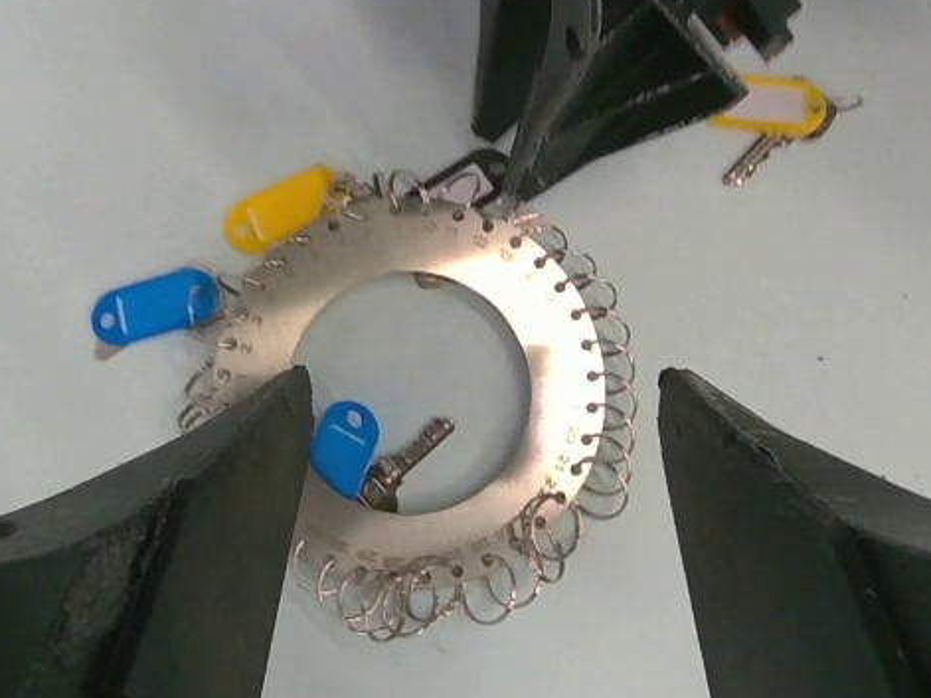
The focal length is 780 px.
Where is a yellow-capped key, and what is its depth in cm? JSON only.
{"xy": [281, 206], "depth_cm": 28.9}
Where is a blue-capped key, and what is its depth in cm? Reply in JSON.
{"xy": [153, 307], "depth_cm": 28.2}
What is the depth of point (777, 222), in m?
0.29
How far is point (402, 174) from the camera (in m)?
0.30
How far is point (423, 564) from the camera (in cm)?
26.8
